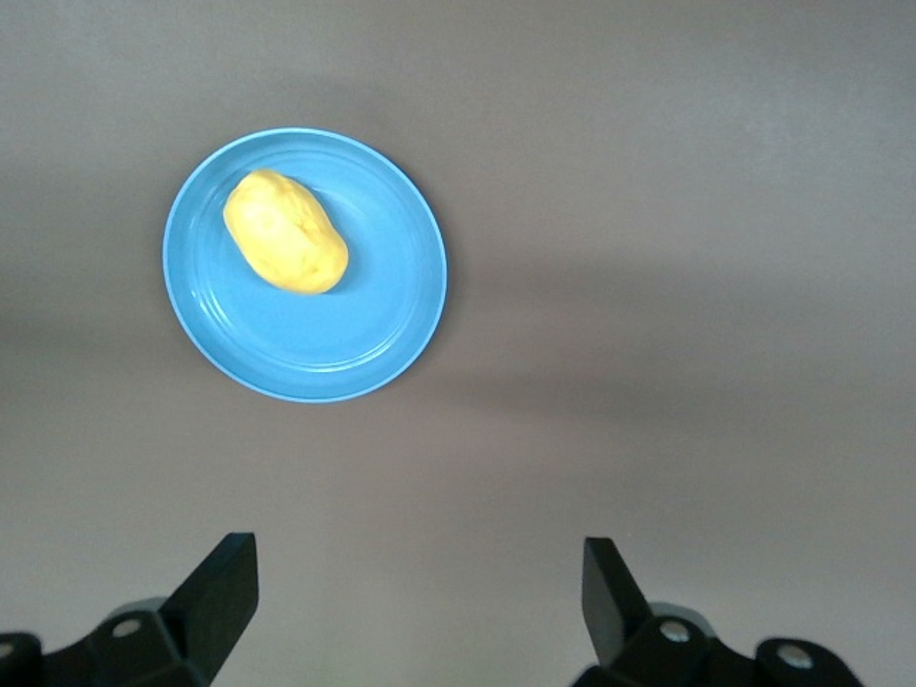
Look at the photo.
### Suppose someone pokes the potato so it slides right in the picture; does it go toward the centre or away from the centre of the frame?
toward the centre

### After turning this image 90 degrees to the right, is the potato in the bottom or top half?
top

